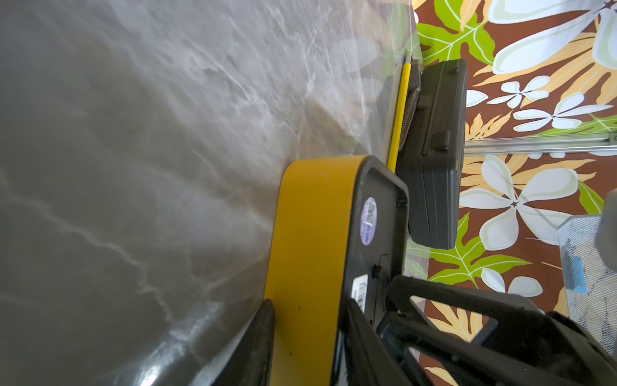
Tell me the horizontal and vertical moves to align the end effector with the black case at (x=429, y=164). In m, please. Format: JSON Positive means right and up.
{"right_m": 0.141, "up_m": 0.002}
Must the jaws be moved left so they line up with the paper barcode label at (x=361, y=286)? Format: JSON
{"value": false}
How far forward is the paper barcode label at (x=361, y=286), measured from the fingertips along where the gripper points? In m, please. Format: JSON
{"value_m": 0.015}
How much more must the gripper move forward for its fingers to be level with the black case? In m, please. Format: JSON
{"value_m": 0.172}
